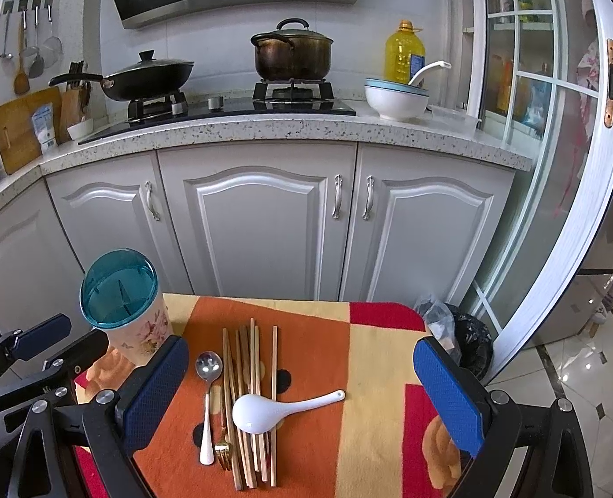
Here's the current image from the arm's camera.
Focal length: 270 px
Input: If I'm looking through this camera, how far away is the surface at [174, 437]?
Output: 24.8 cm
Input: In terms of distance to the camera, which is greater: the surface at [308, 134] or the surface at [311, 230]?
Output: The surface at [311, 230]
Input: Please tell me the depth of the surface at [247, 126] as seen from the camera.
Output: 47.7 cm
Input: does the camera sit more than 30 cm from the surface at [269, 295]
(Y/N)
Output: Y
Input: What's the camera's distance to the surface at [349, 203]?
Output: 60.8 cm
